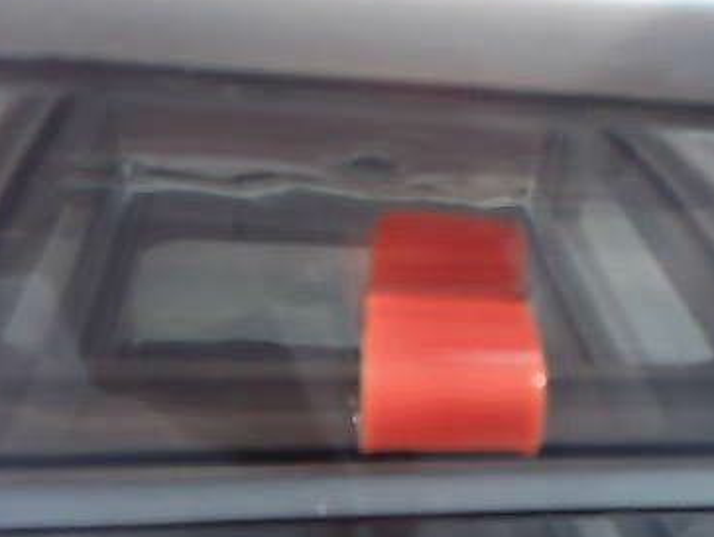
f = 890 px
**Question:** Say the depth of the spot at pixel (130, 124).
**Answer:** 8.3 cm or so.

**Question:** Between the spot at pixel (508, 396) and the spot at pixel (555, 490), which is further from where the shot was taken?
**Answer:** The spot at pixel (555, 490) is deeper.

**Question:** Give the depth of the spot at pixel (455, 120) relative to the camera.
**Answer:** Its depth is about 8.6 cm.

